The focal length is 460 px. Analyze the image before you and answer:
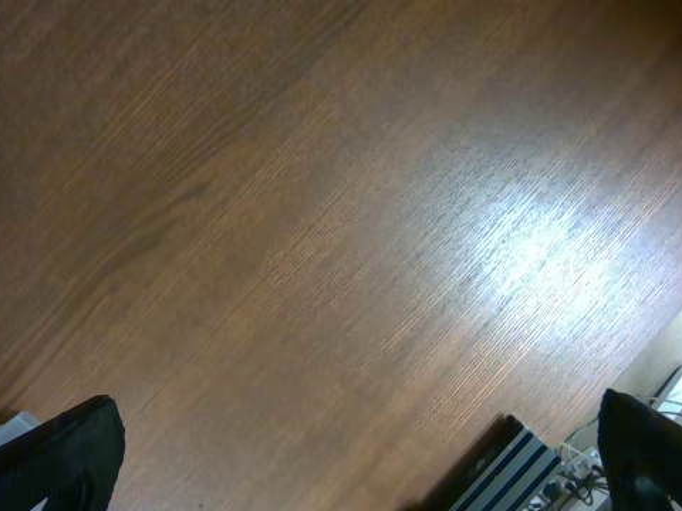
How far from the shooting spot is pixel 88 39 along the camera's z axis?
29.7 centimetres

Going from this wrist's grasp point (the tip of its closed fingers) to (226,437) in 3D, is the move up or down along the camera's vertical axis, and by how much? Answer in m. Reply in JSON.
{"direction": "down", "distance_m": 0.111}

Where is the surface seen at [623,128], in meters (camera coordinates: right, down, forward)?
(0.233, -0.105, 0.377)

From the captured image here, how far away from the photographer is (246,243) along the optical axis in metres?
0.339

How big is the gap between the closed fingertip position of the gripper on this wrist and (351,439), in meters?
0.315

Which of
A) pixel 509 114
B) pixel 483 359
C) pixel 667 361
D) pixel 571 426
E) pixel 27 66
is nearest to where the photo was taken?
pixel 27 66

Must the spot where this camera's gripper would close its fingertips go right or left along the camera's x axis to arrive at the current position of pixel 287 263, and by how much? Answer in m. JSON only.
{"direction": "left", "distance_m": 0.040}

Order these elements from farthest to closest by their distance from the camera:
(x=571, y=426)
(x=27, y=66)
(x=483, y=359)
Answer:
(x=571, y=426)
(x=483, y=359)
(x=27, y=66)

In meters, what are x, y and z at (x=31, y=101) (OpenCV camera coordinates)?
(-0.201, -0.100, 0.298)

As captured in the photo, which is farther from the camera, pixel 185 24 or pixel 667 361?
pixel 667 361

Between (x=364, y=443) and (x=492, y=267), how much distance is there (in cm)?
18.2

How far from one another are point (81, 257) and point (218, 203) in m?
0.101

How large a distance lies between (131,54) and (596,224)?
0.381m

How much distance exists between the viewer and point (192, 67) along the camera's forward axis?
0.311m

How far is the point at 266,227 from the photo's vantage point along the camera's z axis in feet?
1.115

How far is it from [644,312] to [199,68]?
424 mm

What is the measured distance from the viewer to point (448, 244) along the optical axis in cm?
36.8

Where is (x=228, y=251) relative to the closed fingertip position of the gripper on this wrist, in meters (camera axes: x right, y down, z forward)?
(-0.083, -0.037, 0.243)

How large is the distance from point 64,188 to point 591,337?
439mm

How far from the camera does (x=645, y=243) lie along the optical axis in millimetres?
400

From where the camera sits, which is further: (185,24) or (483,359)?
(483,359)

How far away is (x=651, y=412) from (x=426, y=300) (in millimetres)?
297

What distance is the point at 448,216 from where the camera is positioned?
0.364 meters

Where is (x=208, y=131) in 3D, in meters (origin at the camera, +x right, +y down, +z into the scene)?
(-0.092, -0.087, 0.320)

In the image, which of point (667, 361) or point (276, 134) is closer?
point (276, 134)

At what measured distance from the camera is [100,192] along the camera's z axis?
315 mm

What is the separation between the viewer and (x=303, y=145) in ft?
1.094
